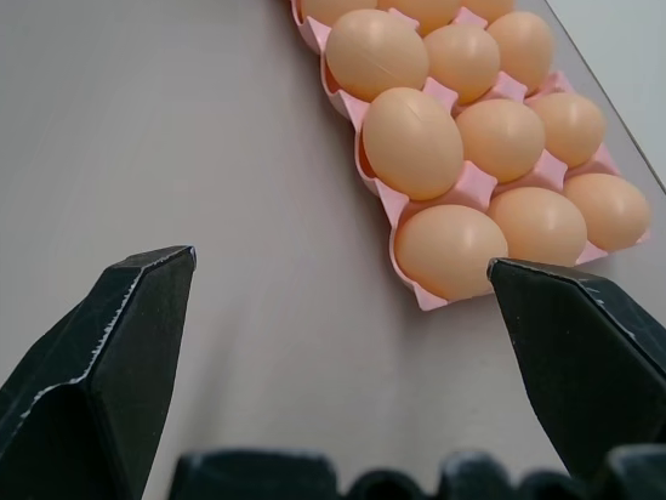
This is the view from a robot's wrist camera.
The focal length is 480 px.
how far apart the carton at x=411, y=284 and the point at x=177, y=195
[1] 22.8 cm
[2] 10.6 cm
[2] 10.6 cm
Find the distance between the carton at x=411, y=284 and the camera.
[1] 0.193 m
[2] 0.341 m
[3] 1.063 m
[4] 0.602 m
[1] 0.193 m
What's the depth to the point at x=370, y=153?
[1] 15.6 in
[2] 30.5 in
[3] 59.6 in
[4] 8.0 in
[4] 8.0 in
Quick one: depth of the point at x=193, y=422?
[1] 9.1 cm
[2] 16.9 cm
[2] 16.9 cm
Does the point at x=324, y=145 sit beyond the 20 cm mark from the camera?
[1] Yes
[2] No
[1] Yes
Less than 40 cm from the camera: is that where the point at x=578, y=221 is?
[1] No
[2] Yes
[2] Yes
